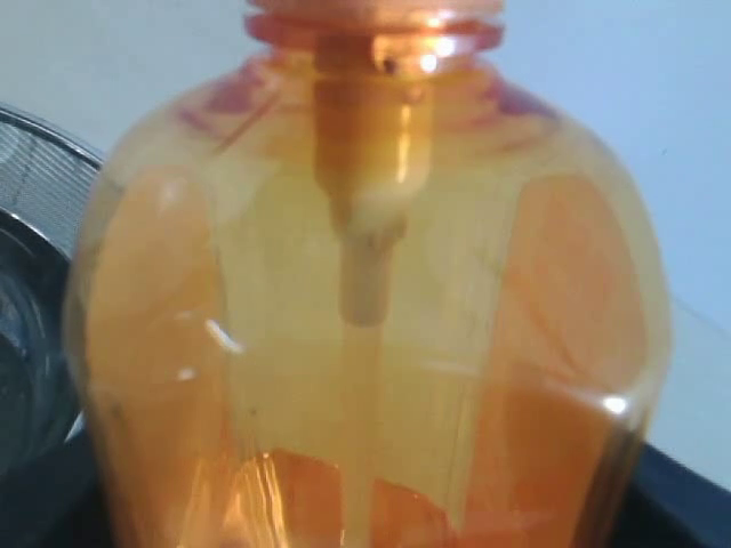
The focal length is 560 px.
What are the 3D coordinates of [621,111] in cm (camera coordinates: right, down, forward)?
(20.6, -11.1, 45.4)

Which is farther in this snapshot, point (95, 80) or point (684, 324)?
point (684, 324)

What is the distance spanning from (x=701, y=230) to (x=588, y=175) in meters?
0.100

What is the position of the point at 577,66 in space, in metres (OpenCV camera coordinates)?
(0.171, -0.146, 0.454)

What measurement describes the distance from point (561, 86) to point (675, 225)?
5.97 inches

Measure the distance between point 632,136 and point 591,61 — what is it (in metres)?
0.070

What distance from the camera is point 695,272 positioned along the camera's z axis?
1.604 feet

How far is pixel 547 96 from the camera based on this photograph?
0.475 m

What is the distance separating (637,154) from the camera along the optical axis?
46.4cm

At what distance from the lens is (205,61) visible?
1.542 feet

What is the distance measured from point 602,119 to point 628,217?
87mm

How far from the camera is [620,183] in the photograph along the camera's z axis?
47.7cm

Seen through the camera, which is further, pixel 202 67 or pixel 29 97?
pixel 202 67

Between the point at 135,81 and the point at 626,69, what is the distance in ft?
1.213

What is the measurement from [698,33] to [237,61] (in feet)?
1.170

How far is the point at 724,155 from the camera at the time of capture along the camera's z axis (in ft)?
1.426

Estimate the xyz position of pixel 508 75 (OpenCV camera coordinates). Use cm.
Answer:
(12.3, -14.8, 48.1)

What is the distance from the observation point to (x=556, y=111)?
1.560 feet

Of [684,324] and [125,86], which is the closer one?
[125,86]

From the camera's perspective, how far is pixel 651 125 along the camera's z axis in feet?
1.472

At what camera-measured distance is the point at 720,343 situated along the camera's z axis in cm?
49.9
